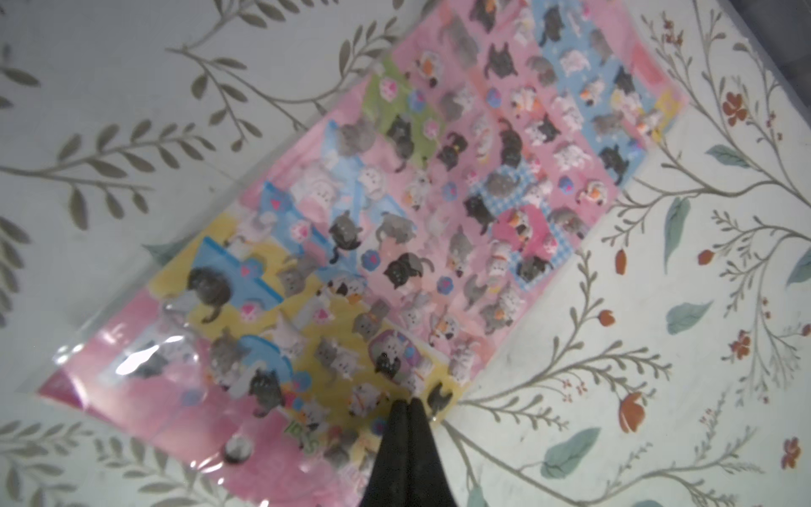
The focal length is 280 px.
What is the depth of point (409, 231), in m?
0.10
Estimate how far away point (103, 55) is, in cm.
7.6
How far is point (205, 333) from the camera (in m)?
0.08
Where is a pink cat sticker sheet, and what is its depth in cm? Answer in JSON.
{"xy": [344, 298], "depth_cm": 9.1}
